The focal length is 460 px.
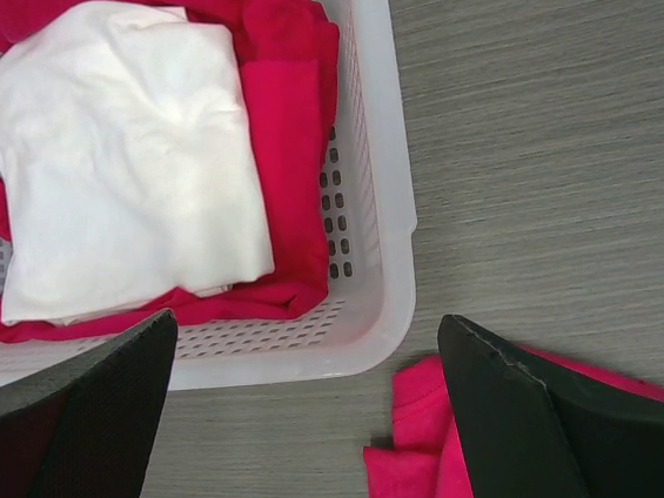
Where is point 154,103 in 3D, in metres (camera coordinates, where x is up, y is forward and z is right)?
(0.089, 0.282, -0.109)

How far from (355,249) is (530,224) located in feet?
0.366

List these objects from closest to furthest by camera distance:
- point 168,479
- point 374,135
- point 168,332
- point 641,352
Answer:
point 168,332 → point 374,135 → point 641,352 → point 168,479

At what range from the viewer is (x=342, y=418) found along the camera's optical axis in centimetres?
31.0

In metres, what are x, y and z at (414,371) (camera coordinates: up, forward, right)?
(-0.077, 0.289, 0.052)

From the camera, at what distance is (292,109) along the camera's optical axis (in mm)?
281

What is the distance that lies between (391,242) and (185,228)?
138 millimetres

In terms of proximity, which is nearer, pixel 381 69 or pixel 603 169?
pixel 381 69

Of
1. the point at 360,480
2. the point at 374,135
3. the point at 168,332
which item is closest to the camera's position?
the point at 168,332

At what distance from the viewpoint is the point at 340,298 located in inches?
11.71

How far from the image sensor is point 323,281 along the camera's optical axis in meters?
0.299

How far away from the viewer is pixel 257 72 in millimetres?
284

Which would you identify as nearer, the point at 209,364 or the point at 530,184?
the point at 209,364

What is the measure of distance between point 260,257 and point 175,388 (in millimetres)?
88

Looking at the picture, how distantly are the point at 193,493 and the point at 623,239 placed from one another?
0.340 m

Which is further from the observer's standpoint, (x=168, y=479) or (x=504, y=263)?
(x=168, y=479)

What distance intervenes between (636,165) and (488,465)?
0.813 feet

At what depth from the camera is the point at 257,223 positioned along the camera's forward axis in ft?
0.904

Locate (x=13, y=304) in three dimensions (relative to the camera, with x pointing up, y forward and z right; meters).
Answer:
(-0.040, 0.320, -0.228)

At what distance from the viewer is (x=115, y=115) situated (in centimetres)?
28.5

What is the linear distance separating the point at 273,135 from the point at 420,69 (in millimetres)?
113

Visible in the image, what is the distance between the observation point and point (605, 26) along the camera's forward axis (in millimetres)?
290

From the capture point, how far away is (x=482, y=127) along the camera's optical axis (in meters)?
0.303
